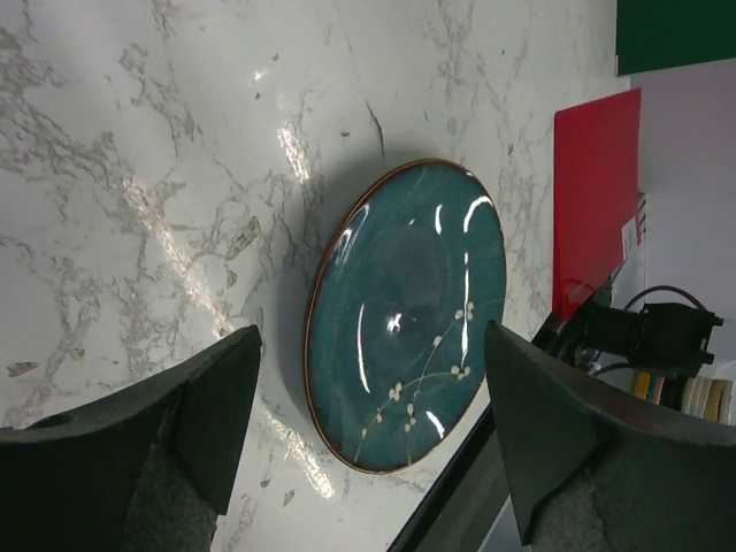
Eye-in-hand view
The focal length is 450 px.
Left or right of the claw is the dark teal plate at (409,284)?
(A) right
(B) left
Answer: (A) right
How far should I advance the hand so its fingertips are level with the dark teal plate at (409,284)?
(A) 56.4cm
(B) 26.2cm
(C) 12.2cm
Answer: (C) 12.2cm
